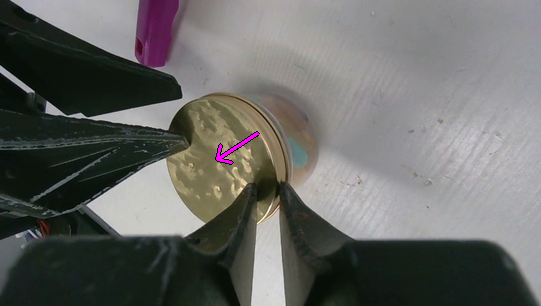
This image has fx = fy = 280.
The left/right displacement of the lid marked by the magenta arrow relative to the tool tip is 3.0 centimetres to the left.
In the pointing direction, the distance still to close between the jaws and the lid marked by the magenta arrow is 1.8 centimetres.
